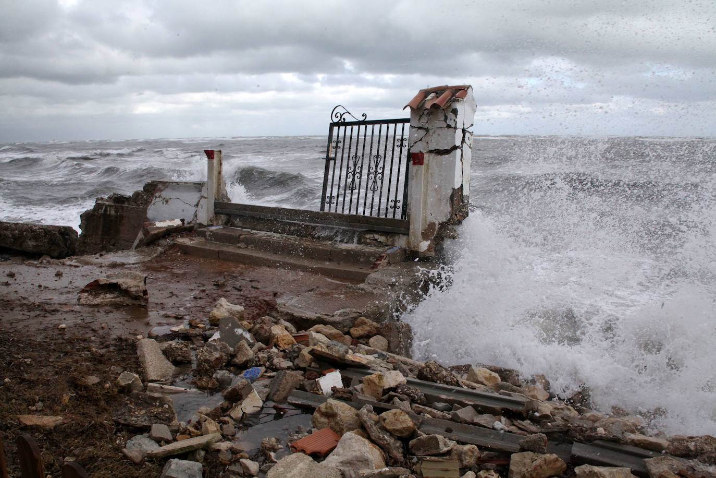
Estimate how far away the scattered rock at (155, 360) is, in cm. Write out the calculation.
Endpoints: (147, 338), (163, 381)
Real span ~ 33.4 cm
Apparent span = sqrt((163 - 147)**2 + (381 - 338)**2) = 46 px
Focal length ~ 490 px
Distance from the camera = focal length * real span / apparent span = 490 * 33.4 / 46 = 355.8 cm
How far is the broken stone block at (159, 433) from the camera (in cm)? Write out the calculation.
Endpoints: (149, 434), (171, 434)
Real span ~ 12.3 cm
Apparent span = 171 - 149 = 22 px
Distance from the camera = focal length * real span / apparent span = 490 * 12.3 / 22 = 274.0 cm
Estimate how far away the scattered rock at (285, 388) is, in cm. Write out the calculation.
Endpoints: (292, 370), (275, 402)
Real span ~ 24.0 cm
Apparent span = sqrt((292 - 275)**2 + (402 - 370)**2) = 36 px
Distance from the camera = focal length * real span / apparent span = 490 * 24.0 / 36 = 326.7 cm
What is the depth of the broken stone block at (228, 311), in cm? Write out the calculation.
Endpoints: (209, 312), (244, 312)
Real span ~ 32.2 cm
Apparent span = 244 - 209 = 35 px
Distance from the camera = focal length * real span / apparent span = 490 * 32.2 / 35 = 450.8 cm
